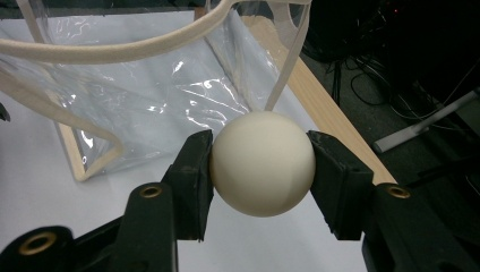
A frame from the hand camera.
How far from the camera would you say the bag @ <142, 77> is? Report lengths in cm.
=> 35.5
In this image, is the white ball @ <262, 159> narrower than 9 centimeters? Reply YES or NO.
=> YES
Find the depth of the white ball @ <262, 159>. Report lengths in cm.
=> 8.2
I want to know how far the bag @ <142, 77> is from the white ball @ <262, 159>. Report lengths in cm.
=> 32.4
